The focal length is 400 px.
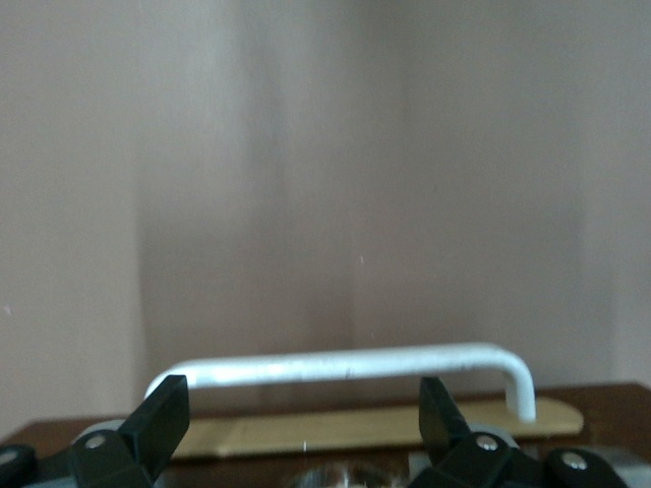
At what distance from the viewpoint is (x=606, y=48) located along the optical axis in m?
0.301

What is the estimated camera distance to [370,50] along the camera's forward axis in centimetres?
29.8

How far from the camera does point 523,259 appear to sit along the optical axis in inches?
12.38

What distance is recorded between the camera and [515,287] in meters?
0.316

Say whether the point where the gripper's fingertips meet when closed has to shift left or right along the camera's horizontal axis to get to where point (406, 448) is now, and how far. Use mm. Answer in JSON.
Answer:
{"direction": "right", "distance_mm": 46}

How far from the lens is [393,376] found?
0.320 m

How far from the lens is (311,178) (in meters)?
0.306

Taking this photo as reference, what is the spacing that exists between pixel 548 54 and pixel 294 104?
0.654ft

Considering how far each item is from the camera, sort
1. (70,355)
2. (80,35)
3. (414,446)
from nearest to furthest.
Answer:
1. (414,446)
2. (80,35)
3. (70,355)

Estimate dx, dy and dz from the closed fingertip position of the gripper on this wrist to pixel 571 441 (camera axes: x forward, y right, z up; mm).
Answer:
(26, 129, -32)

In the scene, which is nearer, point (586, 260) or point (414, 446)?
point (414, 446)

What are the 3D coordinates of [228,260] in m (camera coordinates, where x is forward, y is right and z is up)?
(0.310, -0.079, -0.010)

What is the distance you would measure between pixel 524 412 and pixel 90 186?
0.328 meters

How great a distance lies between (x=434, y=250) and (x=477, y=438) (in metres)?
0.217

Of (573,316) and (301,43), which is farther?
(573,316)

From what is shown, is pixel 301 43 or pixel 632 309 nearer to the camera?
pixel 301 43

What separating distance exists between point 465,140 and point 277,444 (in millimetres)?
251

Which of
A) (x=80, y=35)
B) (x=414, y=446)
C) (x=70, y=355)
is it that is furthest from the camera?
(x=70, y=355)

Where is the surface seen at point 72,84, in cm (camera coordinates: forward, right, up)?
(29.5, -19.4, 12.4)

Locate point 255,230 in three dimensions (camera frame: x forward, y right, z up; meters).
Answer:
(0.308, -0.057, 0.014)

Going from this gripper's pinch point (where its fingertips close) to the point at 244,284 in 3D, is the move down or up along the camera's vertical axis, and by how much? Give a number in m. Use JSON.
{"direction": "up", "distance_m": 0.034}

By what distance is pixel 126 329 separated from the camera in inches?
12.31

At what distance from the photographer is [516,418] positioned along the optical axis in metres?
0.194

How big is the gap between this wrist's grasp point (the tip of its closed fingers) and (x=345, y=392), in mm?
168

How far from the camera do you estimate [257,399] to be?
1.049ft

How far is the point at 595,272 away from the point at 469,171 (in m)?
0.133

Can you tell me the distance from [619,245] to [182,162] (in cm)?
35.3
